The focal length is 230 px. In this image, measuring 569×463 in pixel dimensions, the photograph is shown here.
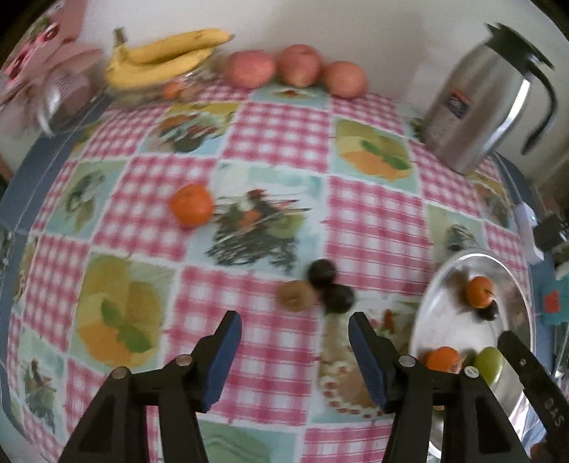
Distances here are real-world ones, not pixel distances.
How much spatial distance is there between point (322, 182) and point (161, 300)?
0.193m

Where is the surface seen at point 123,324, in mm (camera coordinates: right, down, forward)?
(-145, 78, 158)

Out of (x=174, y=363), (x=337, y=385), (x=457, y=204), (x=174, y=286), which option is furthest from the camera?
(x=457, y=204)

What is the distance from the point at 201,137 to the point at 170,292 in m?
0.186

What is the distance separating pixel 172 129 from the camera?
0.859 feet

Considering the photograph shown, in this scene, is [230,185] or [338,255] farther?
[230,185]

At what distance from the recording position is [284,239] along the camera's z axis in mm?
207

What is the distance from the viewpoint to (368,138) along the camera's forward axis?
282 mm

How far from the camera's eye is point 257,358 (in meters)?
0.160

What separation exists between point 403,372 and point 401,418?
2.4 centimetres

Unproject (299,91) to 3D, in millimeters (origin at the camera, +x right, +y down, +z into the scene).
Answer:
(22, -227, 327)

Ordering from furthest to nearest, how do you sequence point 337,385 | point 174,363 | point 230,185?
point 230,185, point 337,385, point 174,363

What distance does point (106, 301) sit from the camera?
0.538 feet

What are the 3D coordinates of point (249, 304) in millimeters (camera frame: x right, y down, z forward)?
(-28, 59, 179)

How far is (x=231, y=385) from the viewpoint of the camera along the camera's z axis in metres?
0.148

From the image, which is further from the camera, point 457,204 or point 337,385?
point 457,204

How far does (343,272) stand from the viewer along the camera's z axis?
0.648ft

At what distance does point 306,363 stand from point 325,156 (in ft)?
0.707

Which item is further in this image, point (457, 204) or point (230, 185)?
point (457, 204)

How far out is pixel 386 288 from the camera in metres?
0.194

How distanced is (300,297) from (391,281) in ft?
0.311

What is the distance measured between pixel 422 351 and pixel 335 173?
0.205 metres

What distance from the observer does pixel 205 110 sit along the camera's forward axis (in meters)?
0.284
